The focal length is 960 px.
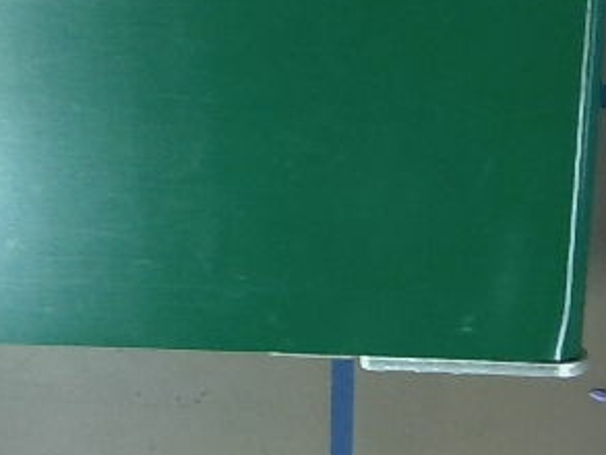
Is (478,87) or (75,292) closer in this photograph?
(478,87)

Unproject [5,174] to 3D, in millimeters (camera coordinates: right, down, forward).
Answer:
(-103, -19, 344)

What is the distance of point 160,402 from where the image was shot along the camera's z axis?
44.0 centimetres

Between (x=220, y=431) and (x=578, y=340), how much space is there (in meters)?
0.179

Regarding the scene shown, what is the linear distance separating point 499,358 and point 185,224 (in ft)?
0.392

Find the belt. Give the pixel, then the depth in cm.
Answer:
(247,133), 32.9 cm

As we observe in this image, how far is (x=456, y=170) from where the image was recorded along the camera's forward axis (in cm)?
32.2

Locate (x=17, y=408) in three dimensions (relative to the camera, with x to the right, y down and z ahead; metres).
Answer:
(-0.127, 0.081, 0.449)

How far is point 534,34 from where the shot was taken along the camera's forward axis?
0.307m

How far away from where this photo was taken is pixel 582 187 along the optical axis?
0.318 m

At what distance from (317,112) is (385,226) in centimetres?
4.6

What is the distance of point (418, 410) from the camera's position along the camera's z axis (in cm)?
42.7

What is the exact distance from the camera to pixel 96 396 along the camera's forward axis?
0.443 meters

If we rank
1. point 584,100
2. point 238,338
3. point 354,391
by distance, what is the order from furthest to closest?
point 354,391 > point 238,338 > point 584,100

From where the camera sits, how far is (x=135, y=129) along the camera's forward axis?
33.4cm

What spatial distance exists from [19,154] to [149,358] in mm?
129

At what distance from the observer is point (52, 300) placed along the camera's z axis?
351mm

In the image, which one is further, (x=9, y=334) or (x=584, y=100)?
(x=9, y=334)
